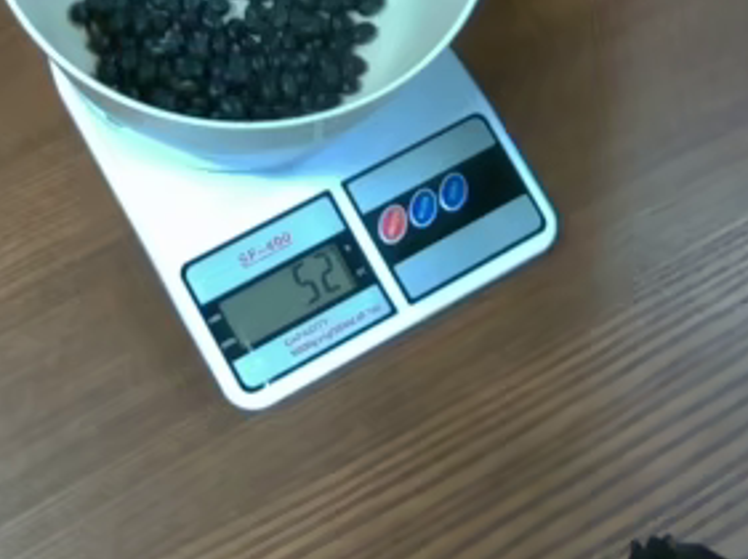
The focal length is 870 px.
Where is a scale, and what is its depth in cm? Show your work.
Pixel: (318, 254)
Opposite edges: (148, 246), (467, 75)
Span in the image = √((467 − 148)² + (246 − 75)²) = 362 px
True span ≈ 14.8 cm
Distance from the camera = focal length × true span / span in the image = 870 × 14.8 / 362 = 35.6 cm
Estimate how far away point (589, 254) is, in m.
0.362
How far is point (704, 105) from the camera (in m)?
0.384
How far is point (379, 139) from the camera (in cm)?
34.6
